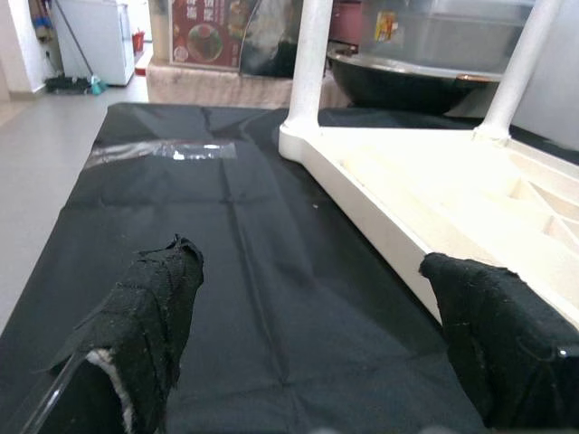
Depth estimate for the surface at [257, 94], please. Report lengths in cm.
101.5 centimetres.
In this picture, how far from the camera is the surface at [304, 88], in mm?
474 millimetres.
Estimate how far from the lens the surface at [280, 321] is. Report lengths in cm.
23.8 centimetres.
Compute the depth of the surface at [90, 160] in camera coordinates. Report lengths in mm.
417 millimetres.
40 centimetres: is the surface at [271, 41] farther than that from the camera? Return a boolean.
True
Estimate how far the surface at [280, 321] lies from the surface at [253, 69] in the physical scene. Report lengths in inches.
34.8 inches.
